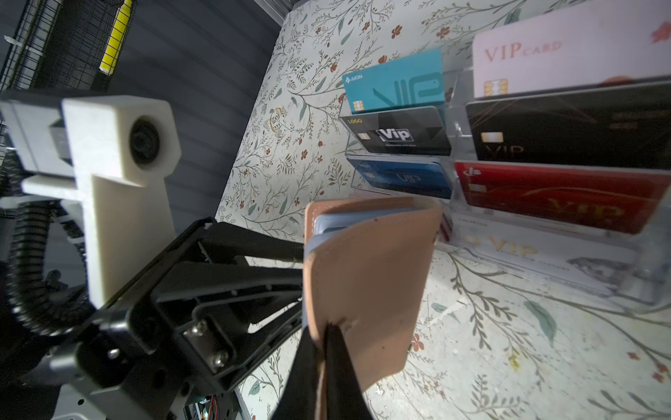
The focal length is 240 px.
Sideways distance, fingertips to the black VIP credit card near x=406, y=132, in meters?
Around 0.069 meters to the right.

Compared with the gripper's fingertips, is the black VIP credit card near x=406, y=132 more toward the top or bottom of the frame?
The black VIP credit card near x=406, y=132 is nearer the top of the frame than the gripper's fingertips.

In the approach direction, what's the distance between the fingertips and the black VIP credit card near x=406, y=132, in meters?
That'd be 0.131 meters.

